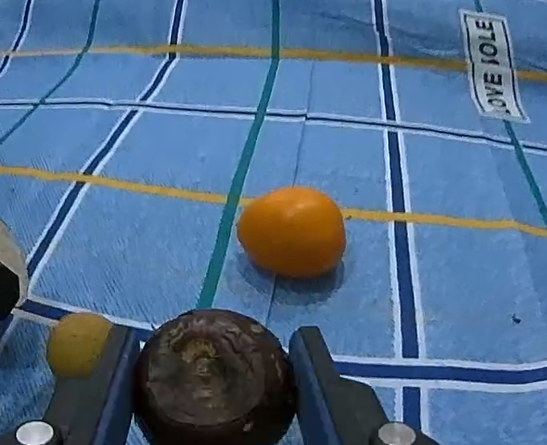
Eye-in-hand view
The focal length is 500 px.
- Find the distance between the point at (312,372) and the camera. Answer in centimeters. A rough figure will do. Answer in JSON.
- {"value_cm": 10}
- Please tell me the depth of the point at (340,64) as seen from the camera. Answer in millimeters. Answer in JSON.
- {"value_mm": 326}
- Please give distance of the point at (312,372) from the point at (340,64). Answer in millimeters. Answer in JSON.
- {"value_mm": 268}
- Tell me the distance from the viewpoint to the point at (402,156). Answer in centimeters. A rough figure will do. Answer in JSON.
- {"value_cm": 25}
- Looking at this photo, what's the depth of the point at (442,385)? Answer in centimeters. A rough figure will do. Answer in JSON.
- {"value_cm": 15}
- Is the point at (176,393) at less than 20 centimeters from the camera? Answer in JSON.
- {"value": true}
